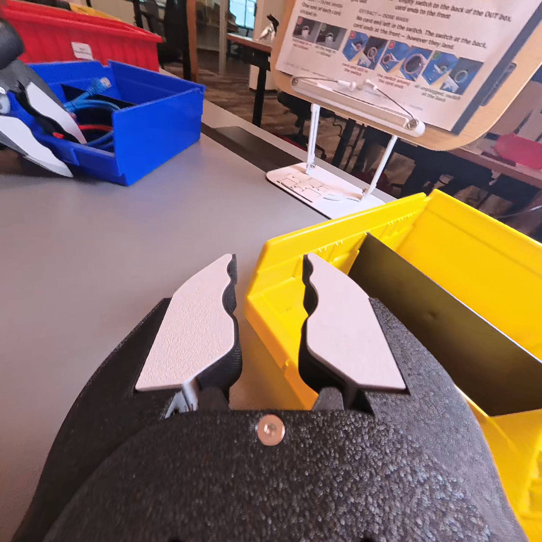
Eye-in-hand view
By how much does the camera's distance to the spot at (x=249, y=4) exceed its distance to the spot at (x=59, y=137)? Approx. 422 cm
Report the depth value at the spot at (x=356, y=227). Approx. 22 cm
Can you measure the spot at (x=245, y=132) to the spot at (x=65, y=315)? Approx. 61 cm
